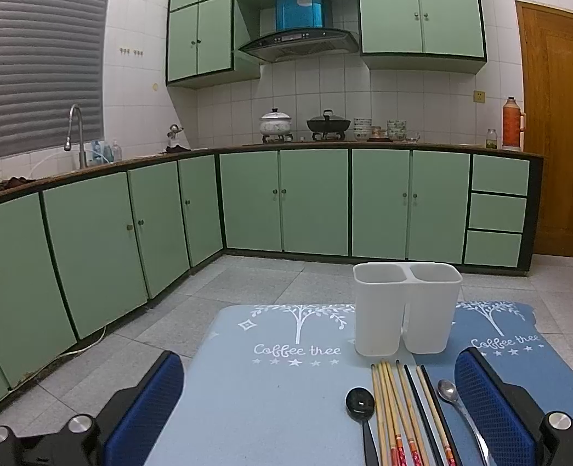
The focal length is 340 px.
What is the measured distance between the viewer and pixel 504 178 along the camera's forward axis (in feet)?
5.410

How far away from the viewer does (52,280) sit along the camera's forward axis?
45.84 inches

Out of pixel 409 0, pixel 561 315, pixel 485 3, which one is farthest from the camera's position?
pixel 485 3

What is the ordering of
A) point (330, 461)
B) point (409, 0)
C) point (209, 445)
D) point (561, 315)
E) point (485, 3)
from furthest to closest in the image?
point (485, 3), point (409, 0), point (561, 315), point (209, 445), point (330, 461)

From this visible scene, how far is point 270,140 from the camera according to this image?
7.788 feet

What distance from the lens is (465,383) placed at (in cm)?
9.0

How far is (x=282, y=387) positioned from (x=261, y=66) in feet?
8.759

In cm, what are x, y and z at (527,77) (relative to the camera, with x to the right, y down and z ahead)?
(172.9, -119.4, 181.1)

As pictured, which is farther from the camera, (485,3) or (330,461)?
(485,3)

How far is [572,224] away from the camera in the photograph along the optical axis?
1947 millimetres

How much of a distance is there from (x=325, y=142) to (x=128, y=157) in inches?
54.05

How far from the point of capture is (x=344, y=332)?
1.715 ft

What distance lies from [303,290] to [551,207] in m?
2.018

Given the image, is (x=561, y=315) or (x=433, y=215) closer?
(x=561, y=315)

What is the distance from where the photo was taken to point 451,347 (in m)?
0.451

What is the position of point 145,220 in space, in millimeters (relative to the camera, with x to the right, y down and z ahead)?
(-746, -73, 1663)

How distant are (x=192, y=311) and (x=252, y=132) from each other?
1642 millimetres

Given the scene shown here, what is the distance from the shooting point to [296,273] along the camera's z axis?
2.087 m

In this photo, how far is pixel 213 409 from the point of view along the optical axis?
1.216 ft

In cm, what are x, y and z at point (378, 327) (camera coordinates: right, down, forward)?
(12.6, 13.0, 43.9)

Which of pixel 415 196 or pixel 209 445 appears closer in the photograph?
pixel 209 445

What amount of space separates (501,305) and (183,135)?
8.792 feet

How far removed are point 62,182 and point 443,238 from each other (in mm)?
2047
